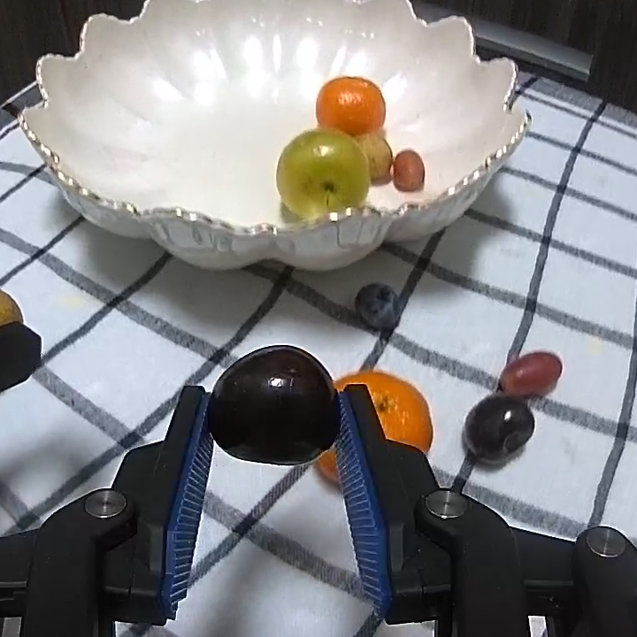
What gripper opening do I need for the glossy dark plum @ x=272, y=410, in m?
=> approx. 0.027 m
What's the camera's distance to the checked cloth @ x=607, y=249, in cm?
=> approx. 27.5 cm
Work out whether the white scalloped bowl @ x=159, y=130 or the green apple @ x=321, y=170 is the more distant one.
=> the white scalloped bowl
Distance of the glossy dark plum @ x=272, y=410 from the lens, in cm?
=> approx. 10.6 cm
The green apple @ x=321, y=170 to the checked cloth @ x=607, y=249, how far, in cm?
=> approx. 17.6 cm
